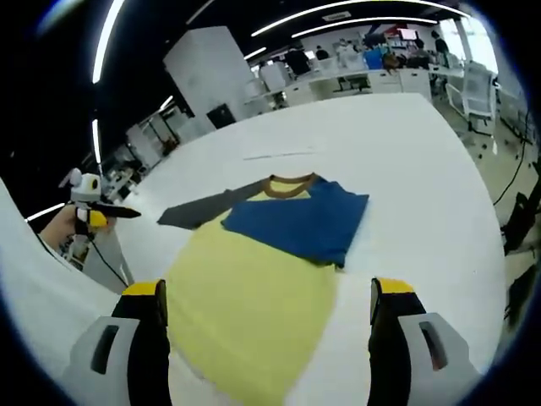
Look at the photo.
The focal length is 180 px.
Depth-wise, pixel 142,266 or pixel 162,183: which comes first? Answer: pixel 142,266
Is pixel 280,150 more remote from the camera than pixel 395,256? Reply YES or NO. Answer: YES
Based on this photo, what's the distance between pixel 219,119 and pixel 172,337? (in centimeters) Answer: 289.5 centimetres
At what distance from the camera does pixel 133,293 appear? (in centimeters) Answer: 7.2 centimetres
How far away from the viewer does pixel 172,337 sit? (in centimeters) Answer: 22.5 centimetres
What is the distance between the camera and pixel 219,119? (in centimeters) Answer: 257.4 centimetres
